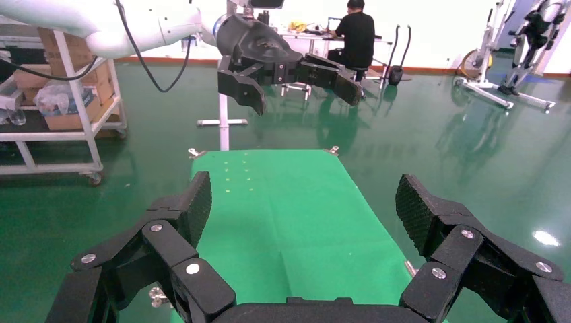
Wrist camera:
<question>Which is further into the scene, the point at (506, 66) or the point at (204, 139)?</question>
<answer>Looks like the point at (506, 66).</answer>
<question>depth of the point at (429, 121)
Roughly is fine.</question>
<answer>319 cm, roughly.</answer>
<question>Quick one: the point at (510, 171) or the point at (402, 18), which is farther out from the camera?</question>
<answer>The point at (402, 18) is deeper.</answer>
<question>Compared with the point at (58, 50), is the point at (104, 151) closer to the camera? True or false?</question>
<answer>false</answer>
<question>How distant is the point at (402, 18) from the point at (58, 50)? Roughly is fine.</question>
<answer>It comes to 408 cm.</answer>
